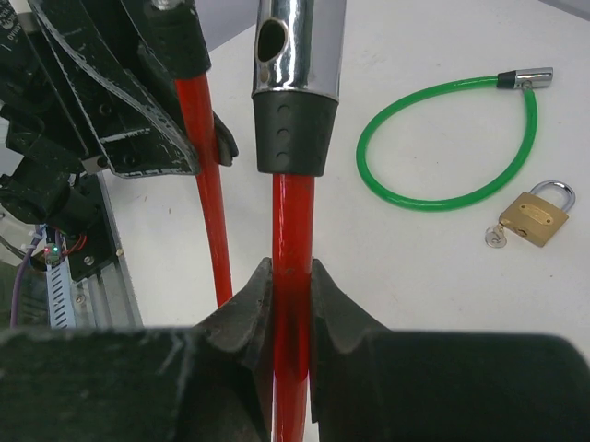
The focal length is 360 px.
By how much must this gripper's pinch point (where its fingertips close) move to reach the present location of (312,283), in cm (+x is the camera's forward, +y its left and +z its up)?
(-3.5, -0.6, -0.1)

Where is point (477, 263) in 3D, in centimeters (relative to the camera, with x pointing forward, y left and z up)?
(36.4, -18.5, -4.1)

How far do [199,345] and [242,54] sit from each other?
703mm

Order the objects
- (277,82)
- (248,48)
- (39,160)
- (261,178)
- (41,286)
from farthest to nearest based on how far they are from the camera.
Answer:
(248,48) → (41,286) → (261,178) → (39,160) → (277,82)

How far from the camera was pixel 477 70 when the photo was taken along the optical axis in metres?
0.484

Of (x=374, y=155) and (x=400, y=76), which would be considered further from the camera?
(x=400, y=76)

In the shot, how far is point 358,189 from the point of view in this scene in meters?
0.448

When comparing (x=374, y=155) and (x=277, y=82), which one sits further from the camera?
(x=374, y=155)

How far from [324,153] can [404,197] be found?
0.331m

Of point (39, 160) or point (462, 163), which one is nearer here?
point (39, 160)

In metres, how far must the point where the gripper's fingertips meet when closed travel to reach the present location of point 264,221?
0.317

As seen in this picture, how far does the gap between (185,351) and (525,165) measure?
46.0 cm

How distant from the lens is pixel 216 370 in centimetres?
4.4

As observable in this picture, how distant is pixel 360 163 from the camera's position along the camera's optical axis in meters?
0.453

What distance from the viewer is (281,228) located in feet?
0.351

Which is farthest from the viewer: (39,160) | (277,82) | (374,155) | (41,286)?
(41,286)

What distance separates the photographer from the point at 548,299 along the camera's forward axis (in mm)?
330

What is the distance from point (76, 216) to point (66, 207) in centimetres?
2.0

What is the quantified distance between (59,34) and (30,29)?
0.104 ft

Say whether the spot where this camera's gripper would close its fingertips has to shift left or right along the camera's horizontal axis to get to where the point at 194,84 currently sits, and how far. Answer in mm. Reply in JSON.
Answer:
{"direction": "left", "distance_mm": 43}

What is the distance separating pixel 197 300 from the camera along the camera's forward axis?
43.3cm

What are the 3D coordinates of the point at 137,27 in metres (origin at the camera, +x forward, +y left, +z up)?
(0.196, 0.087, 0.108)

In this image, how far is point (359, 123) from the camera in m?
0.498

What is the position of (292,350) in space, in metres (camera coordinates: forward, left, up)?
(0.114, 0.001, -0.041)

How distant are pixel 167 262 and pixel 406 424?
1.574 feet

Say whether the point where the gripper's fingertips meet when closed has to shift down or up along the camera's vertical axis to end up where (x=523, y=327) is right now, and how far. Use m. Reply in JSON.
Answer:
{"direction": "down", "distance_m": 0.077}

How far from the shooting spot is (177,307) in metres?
0.437
